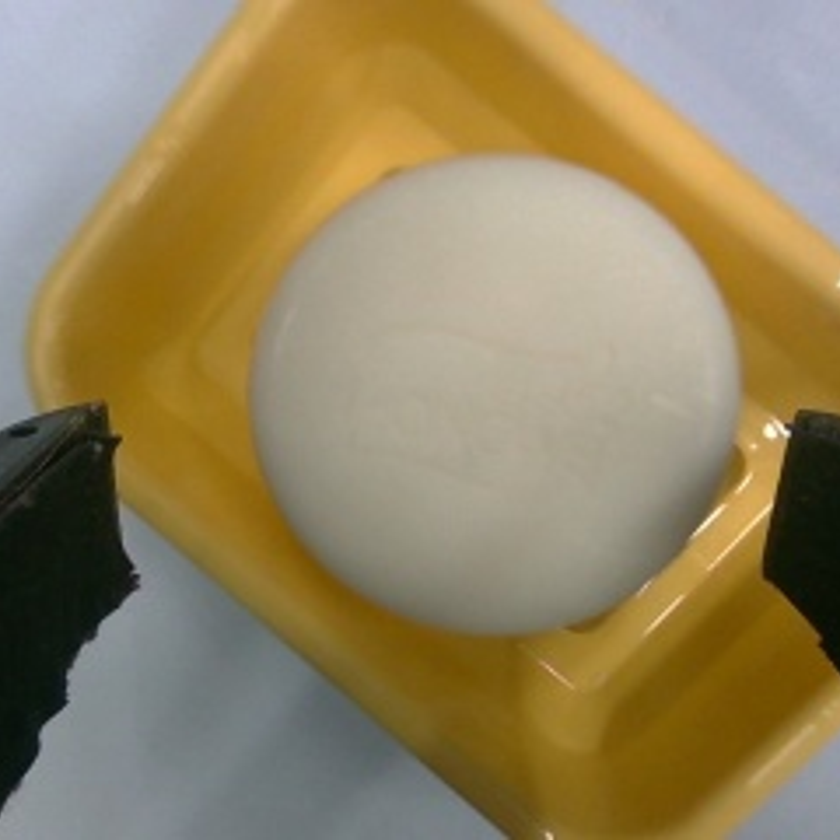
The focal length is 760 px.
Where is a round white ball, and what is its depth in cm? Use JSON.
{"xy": [491, 386], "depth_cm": 9.6}
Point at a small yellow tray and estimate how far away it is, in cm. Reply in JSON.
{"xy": [159, 225], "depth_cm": 11.8}
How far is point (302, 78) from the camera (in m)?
0.120
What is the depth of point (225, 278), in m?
0.141
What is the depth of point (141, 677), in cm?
15.9
